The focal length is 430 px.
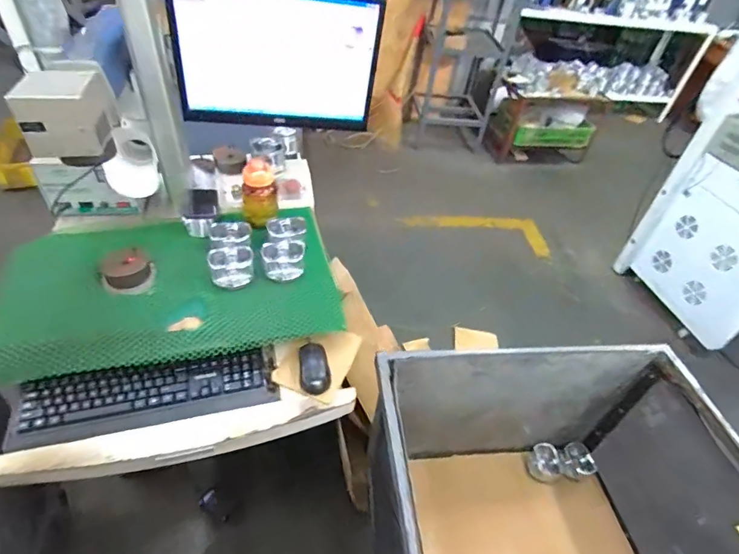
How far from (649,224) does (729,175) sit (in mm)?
425

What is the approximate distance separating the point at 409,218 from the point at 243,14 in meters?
1.72

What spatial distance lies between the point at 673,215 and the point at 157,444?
7.923ft

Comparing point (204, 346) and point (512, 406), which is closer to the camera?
point (204, 346)

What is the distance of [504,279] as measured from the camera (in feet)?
7.54

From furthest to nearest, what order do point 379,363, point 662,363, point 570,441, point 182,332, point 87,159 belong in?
1. point 570,441
2. point 662,363
3. point 379,363
4. point 182,332
5. point 87,159

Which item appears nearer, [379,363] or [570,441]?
[379,363]

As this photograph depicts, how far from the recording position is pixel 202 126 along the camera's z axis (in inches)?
49.23

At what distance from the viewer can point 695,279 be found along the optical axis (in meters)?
2.06

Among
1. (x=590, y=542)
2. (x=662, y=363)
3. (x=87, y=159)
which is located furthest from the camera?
(x=590, y=542)

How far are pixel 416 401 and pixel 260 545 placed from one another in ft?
2.35

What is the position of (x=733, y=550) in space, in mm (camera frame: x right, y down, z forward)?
(814, 611, 964)

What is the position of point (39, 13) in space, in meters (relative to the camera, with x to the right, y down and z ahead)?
(-0.825, -0.659, 1.077)

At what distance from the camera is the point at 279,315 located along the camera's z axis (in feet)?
3.08

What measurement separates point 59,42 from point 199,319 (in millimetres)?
839

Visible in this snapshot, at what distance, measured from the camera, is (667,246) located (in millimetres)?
2180

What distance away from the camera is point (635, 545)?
118.0 cm

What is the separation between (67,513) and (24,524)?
341 mm

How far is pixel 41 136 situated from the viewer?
26.24 inches

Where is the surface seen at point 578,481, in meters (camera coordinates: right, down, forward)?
(0.620, 0.607, 1.279)

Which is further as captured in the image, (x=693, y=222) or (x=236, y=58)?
(x=693, y=222)

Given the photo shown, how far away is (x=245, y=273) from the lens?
3.114ft

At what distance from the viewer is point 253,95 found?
1129 millimetres
